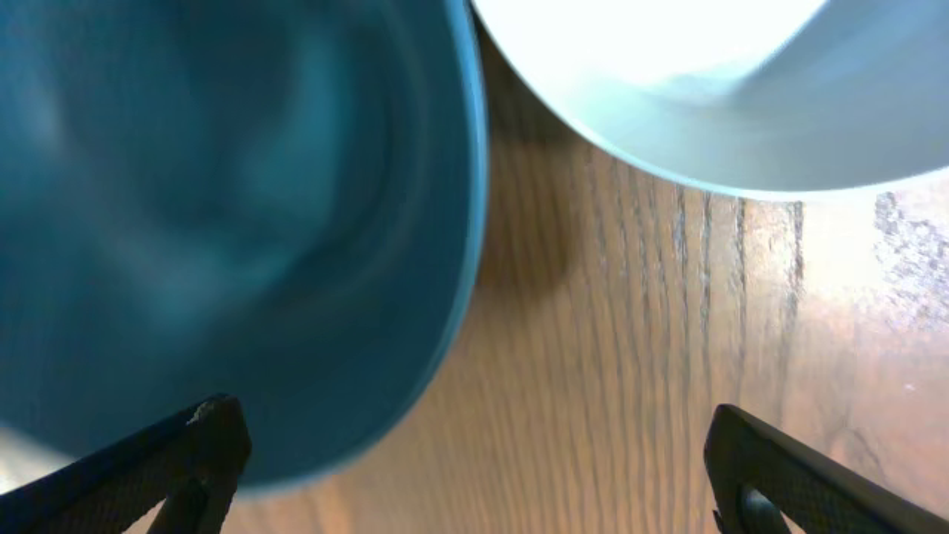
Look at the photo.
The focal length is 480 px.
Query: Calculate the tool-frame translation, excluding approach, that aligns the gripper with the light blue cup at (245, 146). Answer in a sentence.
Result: The in-plane displacement from the gripper axis to the light blue cup at (245, 146) amounts to 0.071 m to the left and 0.043 m up.
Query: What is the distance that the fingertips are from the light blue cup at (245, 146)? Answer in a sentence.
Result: The straight-line distance between the gripper tips and the light blue cup at (245, 146) is 0.115 m.
